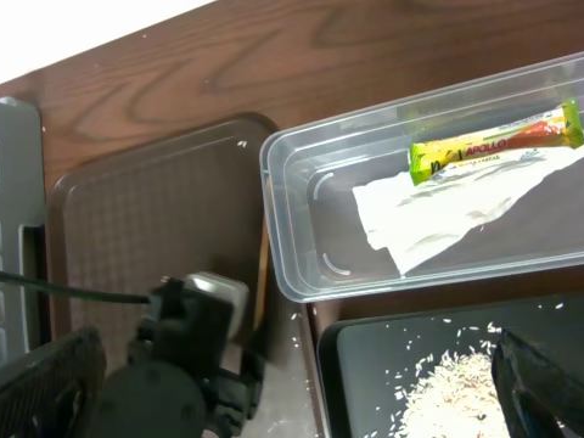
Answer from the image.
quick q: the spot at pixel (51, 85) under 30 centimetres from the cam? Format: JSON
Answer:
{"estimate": false}
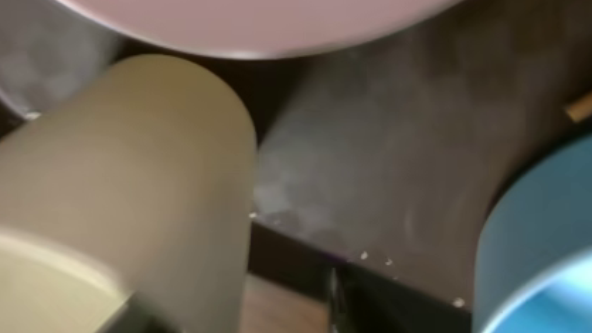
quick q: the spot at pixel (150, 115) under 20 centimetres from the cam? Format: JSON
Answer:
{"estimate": true}
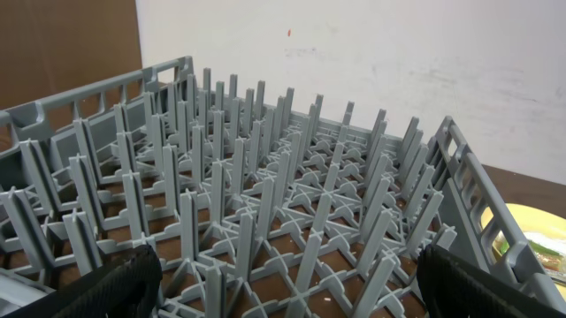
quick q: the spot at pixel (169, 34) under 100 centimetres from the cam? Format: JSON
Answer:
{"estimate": true}
